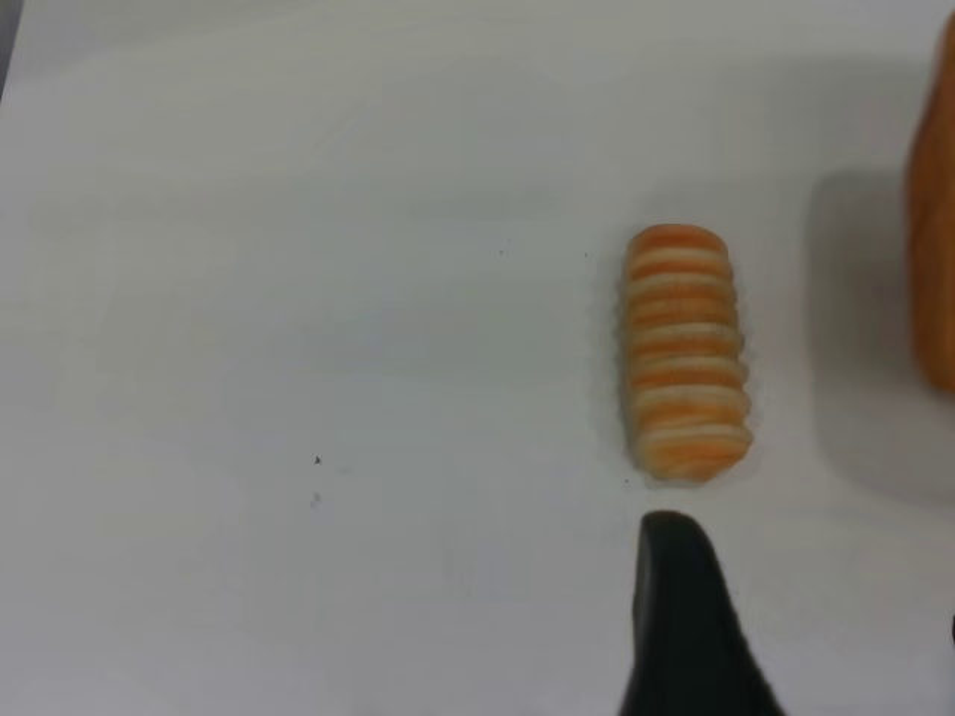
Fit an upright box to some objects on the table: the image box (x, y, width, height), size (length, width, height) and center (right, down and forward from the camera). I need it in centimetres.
1. orange striped bread roll: [622, 225, 130, 257]; [14.1, 5.9, 4.0]; [10.9, -0.2, 49.4] cm

